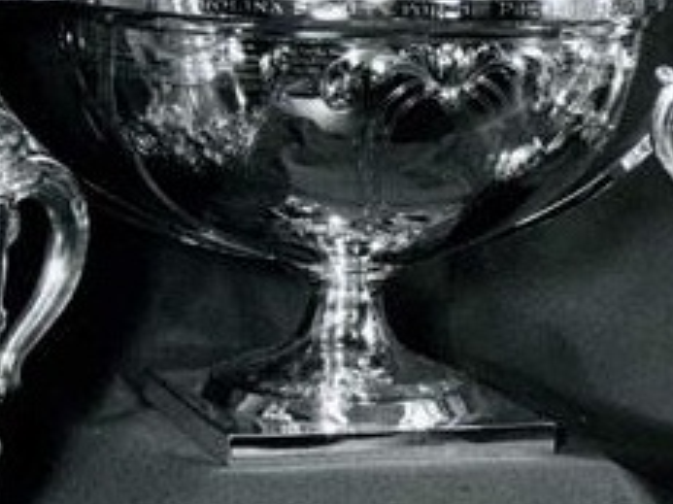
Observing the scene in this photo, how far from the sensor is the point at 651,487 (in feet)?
5.64

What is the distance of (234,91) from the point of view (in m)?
1.52

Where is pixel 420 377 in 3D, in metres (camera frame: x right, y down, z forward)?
(0.05, 0.08, 1.64)

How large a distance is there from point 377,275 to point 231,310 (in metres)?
0.22

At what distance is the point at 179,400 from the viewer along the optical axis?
5.42ft

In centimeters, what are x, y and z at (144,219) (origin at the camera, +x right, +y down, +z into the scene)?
(-13, -2, 170)

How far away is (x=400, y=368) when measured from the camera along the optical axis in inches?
64.7

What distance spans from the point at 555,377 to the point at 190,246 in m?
0.30

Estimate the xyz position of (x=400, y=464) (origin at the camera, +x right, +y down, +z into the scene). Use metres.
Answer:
(0.04, 0.13, 1.54)

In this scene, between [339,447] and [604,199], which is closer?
[339,447]

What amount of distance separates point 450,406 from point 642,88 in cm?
40

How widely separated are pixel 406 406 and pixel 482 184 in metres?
0.15

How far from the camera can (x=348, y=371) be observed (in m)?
1.62

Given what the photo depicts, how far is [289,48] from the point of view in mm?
1498

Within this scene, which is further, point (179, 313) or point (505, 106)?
point (179, 313)

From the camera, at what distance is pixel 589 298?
1889 mm

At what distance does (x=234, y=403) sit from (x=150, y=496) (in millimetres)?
94

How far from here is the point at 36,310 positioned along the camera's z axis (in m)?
1.49

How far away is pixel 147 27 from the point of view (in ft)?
5.05

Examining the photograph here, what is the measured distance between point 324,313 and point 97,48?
0.23 meters

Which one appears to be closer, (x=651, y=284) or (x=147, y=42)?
(x=147, y=42)
